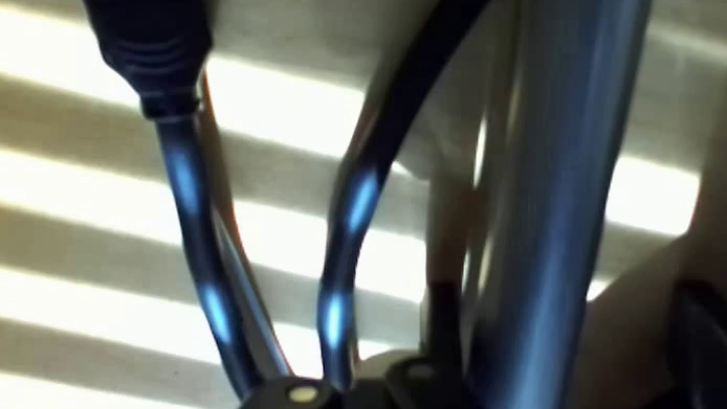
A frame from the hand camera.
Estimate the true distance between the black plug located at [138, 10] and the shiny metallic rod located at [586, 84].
7.7 centimeters
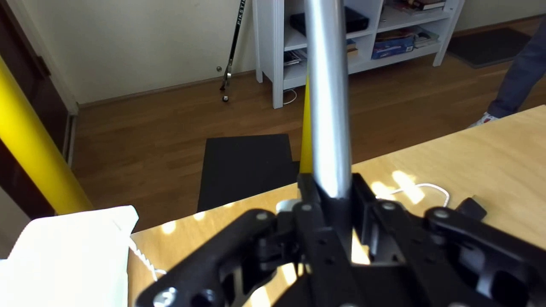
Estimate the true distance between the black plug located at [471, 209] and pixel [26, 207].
121.9 centimeters
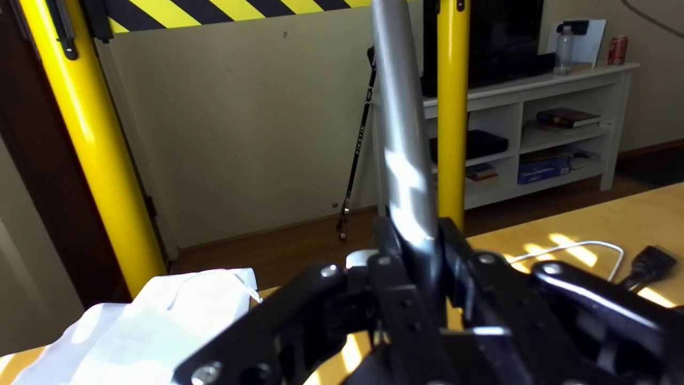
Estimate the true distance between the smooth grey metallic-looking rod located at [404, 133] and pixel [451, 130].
74.4 centimeters
